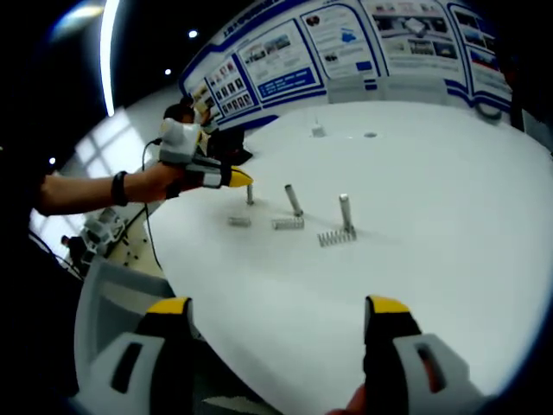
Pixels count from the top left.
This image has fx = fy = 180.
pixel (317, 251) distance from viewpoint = 24 centimeters
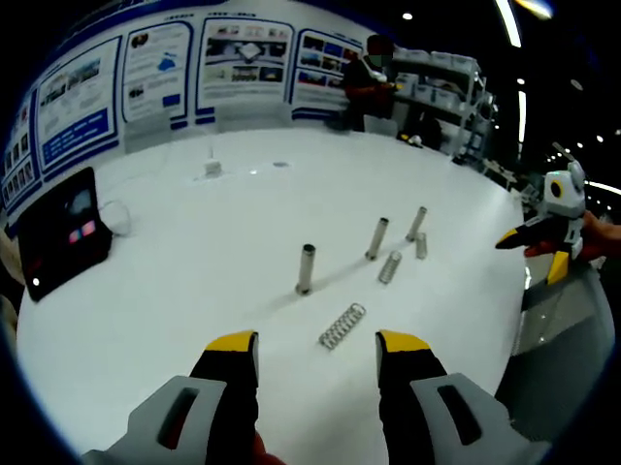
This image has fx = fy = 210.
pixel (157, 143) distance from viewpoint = 120 centimeters
